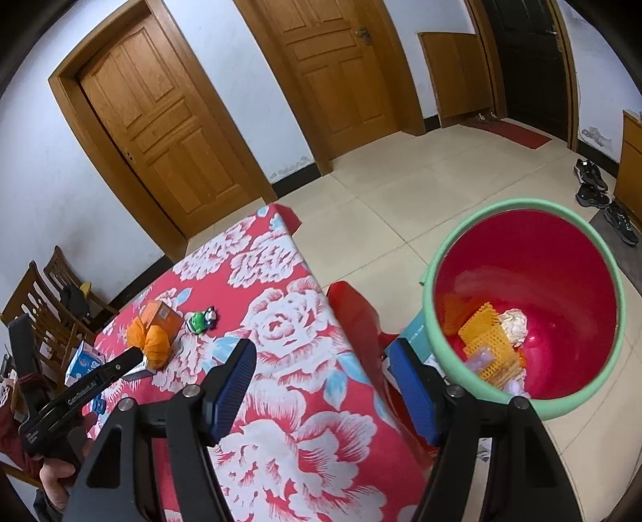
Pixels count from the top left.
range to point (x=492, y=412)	6.3 cm
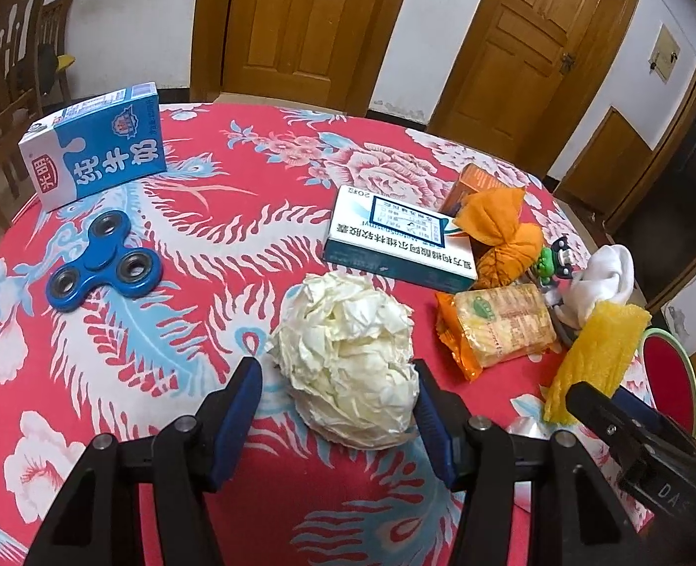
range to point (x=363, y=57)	125.9 cm
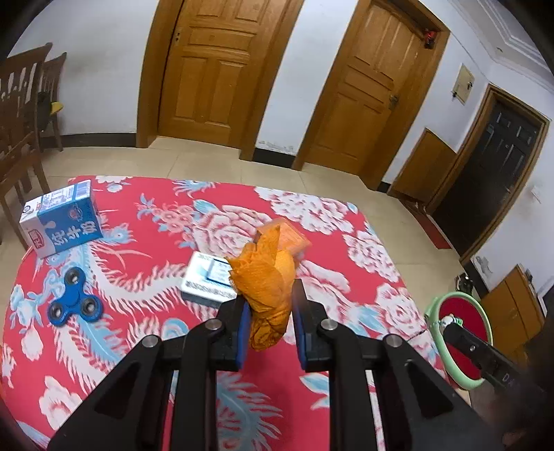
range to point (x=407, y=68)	131.3 cm
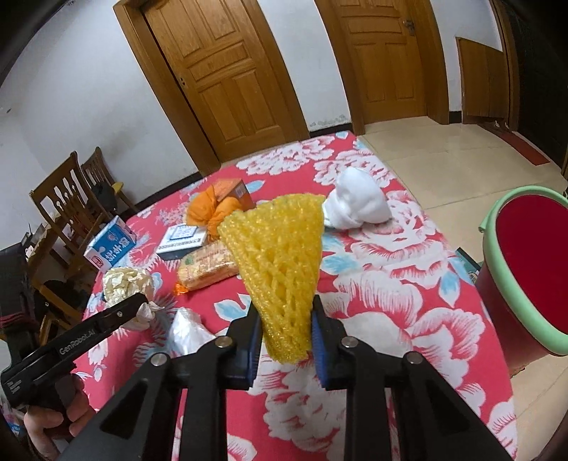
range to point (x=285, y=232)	10.4 cm
